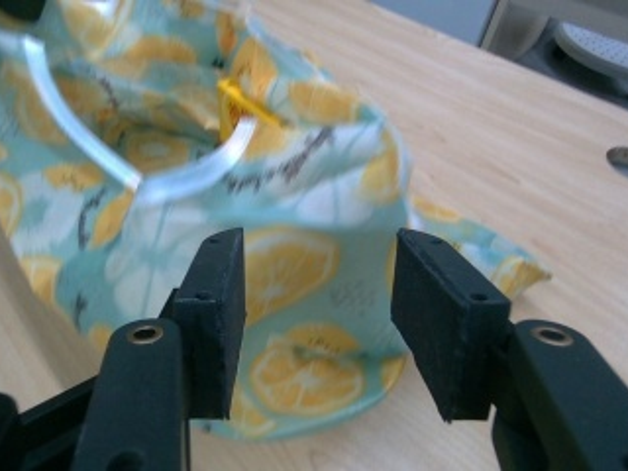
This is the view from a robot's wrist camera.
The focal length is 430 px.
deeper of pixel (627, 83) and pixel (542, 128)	pixel (627, 83)
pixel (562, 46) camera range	1.723 m
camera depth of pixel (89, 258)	0.172 m
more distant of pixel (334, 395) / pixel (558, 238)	pixel (558, 238)
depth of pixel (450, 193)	0.348 m
